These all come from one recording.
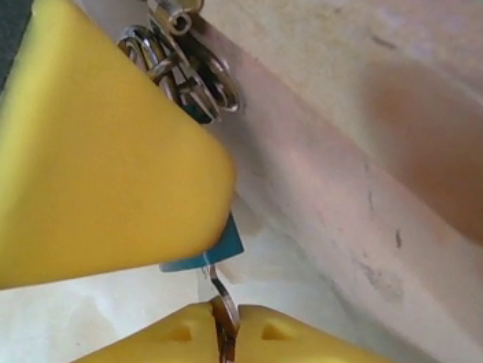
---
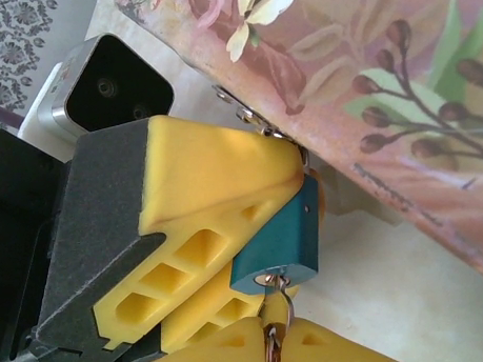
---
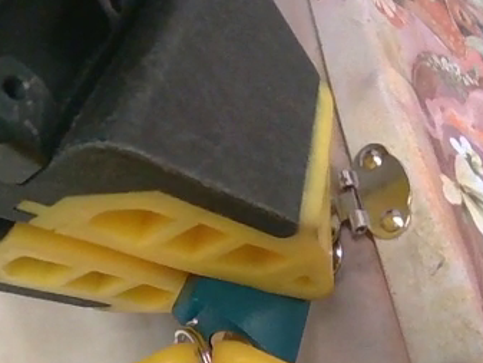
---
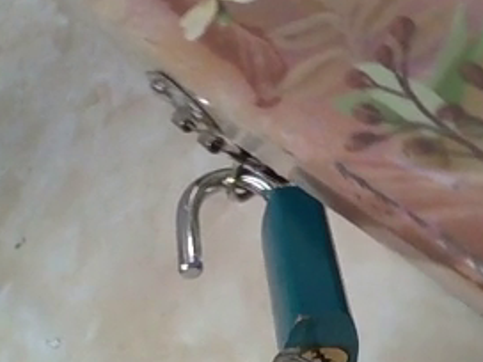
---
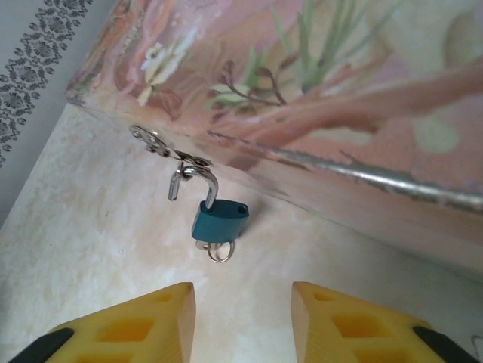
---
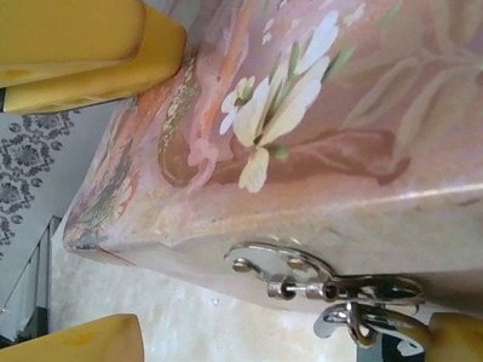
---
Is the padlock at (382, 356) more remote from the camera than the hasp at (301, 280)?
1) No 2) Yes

2

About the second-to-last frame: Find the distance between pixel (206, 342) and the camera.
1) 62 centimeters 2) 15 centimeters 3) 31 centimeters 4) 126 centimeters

2

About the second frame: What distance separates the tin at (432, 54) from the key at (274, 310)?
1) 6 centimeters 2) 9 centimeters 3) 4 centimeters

1

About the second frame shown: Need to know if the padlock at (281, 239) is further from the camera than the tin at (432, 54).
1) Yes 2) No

1

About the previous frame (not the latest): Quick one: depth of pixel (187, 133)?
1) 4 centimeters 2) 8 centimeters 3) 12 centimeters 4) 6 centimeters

2

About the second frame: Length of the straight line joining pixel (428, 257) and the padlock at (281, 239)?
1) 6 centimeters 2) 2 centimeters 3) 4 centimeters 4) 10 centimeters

1

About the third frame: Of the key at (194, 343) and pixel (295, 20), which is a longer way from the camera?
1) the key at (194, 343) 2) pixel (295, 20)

2

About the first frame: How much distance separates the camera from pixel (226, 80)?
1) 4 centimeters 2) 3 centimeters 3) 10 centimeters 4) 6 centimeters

3

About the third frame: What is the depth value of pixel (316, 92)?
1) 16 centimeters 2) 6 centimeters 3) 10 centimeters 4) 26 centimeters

3

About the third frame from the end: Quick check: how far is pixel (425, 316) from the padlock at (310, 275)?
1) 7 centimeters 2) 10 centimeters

1

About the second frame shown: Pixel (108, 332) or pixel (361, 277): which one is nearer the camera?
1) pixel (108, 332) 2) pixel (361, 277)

1

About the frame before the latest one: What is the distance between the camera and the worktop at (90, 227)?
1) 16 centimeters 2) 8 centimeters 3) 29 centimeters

3

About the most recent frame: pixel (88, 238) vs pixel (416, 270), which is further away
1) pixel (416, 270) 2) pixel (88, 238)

2

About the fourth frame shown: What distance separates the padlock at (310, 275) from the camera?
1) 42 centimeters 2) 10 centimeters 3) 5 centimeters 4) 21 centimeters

2

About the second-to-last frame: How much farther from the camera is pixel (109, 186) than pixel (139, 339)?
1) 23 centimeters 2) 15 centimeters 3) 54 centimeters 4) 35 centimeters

1

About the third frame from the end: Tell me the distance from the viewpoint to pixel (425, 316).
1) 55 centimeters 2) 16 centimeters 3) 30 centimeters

2

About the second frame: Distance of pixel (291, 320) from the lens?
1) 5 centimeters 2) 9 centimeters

2

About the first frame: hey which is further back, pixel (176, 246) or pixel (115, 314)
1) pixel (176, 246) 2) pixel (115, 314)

2

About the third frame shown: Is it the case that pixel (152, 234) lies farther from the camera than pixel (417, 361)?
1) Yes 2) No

2

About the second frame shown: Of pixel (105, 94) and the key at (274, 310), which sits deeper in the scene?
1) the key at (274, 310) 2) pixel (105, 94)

2

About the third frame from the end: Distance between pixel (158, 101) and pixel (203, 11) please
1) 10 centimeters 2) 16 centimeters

2

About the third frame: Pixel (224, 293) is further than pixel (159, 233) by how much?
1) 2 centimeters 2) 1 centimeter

1

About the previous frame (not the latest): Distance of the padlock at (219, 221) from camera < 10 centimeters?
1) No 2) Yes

1

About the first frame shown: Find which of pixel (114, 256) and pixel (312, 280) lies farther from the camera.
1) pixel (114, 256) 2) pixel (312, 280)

2

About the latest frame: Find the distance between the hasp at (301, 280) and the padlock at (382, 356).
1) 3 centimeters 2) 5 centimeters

2

